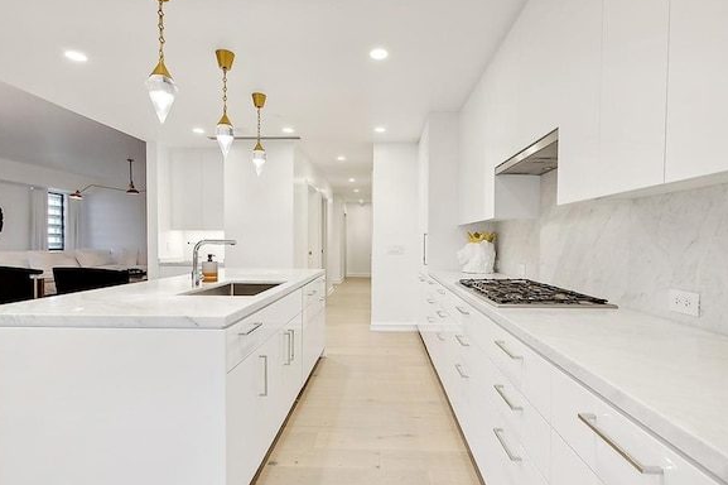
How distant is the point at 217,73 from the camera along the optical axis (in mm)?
3093

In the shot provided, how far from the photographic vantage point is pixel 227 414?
1.38 m

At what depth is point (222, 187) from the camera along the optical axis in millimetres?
5628

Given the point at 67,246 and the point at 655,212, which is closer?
the point at 655,212

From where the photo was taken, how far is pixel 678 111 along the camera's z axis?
961 millimetres

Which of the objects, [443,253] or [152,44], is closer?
[152,44]

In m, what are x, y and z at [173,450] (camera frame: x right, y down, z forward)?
(-0.70, 0.77, 1.36)

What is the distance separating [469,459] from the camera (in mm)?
2001

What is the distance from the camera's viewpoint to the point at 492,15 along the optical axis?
2.22 m

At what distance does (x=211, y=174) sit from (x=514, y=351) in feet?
17.6

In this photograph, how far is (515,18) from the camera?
2.24 m

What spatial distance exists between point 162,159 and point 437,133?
403 centimetres

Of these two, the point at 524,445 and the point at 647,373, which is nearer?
the point at 647,373

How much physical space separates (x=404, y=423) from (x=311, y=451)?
650mm

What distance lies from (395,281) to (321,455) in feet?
9.74

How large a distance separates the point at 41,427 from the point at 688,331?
2.31 m

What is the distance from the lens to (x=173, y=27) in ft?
7.89

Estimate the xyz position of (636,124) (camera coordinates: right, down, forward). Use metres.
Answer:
(0.83, -0.36, 1.13)

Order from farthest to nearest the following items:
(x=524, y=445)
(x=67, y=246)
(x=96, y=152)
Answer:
1. (x=67, y=246)
2. (x=96, y=152)
3. (x=524, y=445)

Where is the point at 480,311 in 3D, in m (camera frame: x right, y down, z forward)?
(0.55, 0.32, 1.72)

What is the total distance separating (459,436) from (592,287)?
3.87ft

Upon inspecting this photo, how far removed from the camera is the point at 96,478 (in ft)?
4.50

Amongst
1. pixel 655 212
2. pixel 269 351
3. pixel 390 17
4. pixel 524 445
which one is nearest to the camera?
pixel 524 445
